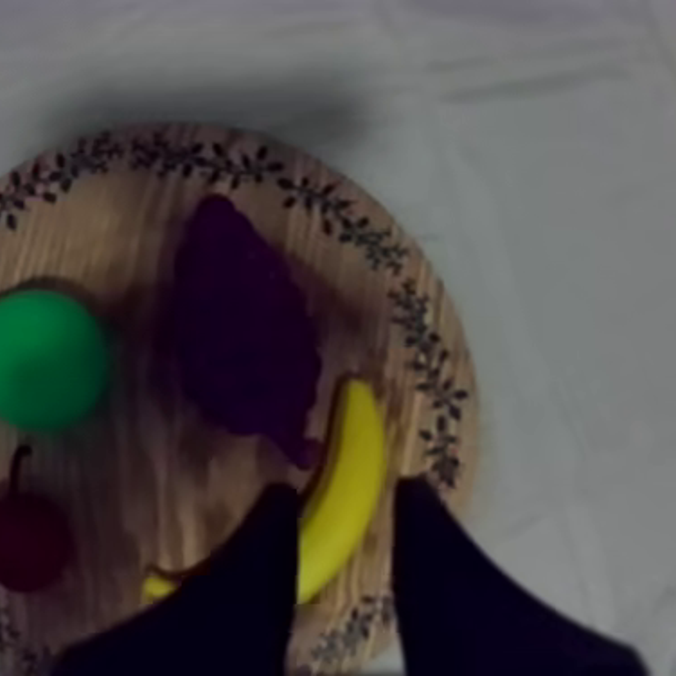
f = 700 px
**Tell me how far into the scene the banana sits, measured from the camera.
A: 13 inches B: 9 inches C: 6 inches**
A

**Can the hand, opened 0.5 inches, get around the banana?
A: No B: Yes**
A

**Determine the length of the banana.
A: 6 inches B: 4 inches C: 9 inches D: 13 inches**
B

